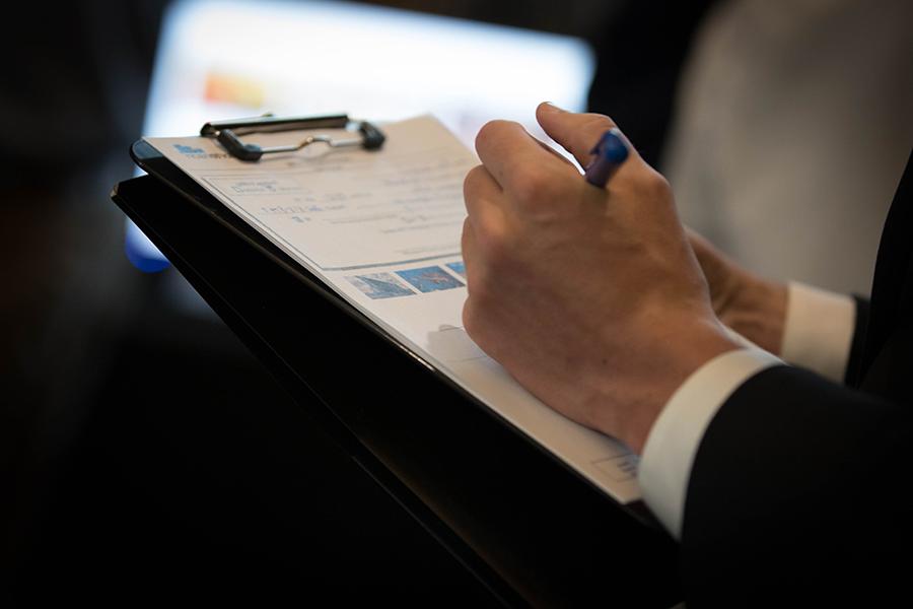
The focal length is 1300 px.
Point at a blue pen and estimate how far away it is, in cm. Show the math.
Location: (606, 157)
Edges: (593, 185), (619, 131)
Apparent size = sqrt((619 - 593)^2 + (185 - 131)^2) = 60 px
True size: about 2.4 cm
Distance from the camera = focal length * true size / apparent size = 1300 * 2.4 / 60 = 52.0 cm
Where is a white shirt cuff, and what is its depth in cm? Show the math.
Location: (690, 429)
Edges: (647, 504), (736, 350)
Apparent size = sqrt((736 - 647)^2 + (504 - 350)^2) = 178 px
True size: about 6.9 cm
Distance from the camera = focal length * true size / apparent size = 1300 * 6.9 / 178 = 50.4 cm
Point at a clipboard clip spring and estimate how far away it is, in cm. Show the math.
Location: (289, 124)
Edges: (200, 134), (382, 132)
Apparent size = sqrt((382 - 200)^2 + (134 - 132)^2) = 182 px
True size: about 9.3 cm
Distance from the camera = focal length * true size / apparent size = 1300 * 9.3 / 182 = 66.4 cm
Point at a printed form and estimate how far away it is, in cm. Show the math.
Location: (394, 258)
Edges: (252, 136), (637, 489)
Apparent size = sqrt((637 - 252)^2 + (489 - 136)^2) = 522 px
True size: about 24.0 cm
Distance from the camera = focal length * true size / apparent size = 1300 * 24.0 / 522 = 59.8 cm
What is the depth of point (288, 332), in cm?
56.4
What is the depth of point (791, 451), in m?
0.484
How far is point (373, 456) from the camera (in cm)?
52.9
